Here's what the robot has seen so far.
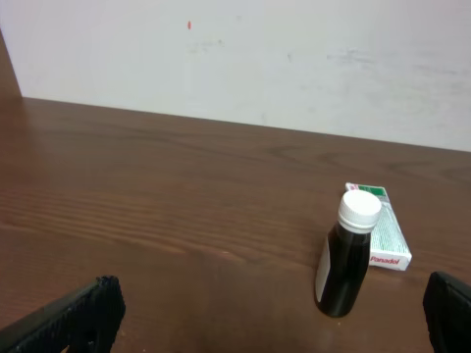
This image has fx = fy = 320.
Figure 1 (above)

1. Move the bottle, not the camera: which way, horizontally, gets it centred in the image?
Left
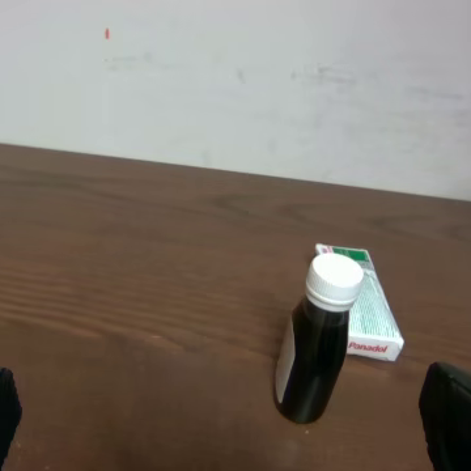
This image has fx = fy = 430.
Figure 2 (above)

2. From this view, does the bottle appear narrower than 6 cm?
Yes
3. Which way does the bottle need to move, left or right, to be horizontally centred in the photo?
Left
